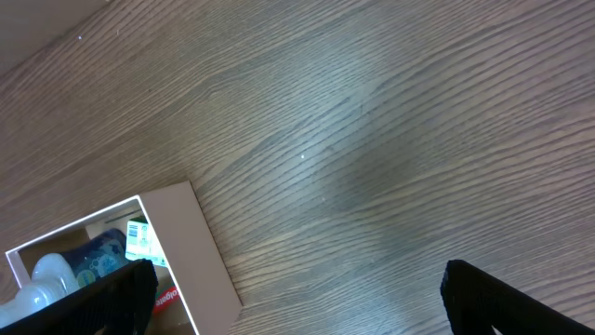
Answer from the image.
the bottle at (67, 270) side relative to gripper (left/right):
Left
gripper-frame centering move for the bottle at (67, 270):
10.0 in to the left and 6.7 in down
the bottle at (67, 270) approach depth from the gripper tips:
7.0 in
